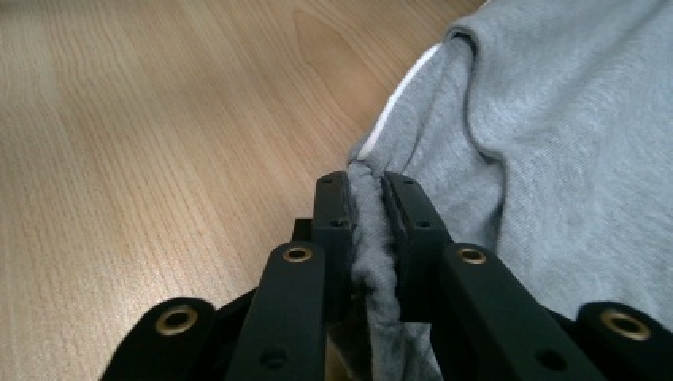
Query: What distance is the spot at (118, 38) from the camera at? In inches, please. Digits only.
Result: 6
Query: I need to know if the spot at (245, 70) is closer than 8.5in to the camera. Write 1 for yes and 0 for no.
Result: 1
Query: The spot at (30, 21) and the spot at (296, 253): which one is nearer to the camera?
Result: spot at (296, 253)
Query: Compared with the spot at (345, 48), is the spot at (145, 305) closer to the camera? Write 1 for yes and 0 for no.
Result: 1
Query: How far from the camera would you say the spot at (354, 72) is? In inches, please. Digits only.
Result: 6
